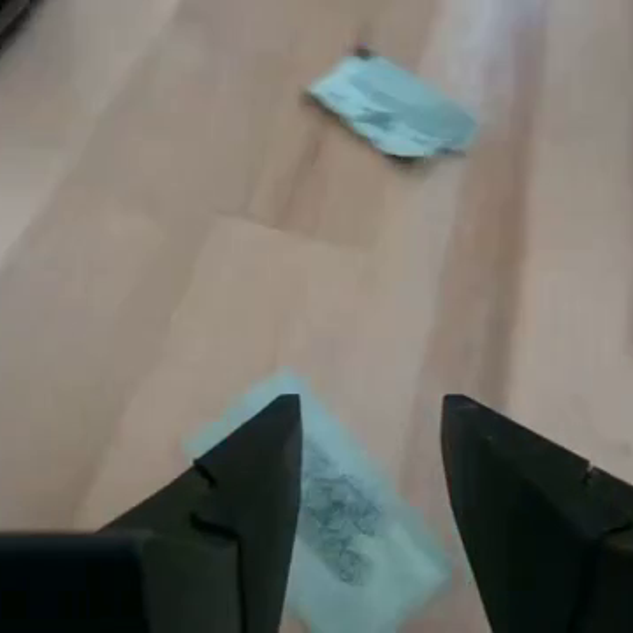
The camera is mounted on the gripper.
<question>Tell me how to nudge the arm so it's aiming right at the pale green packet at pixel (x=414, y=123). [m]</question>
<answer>0.023 to the right; 0.050 up</answer>
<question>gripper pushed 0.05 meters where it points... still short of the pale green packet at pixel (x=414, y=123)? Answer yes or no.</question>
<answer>yes</answer>
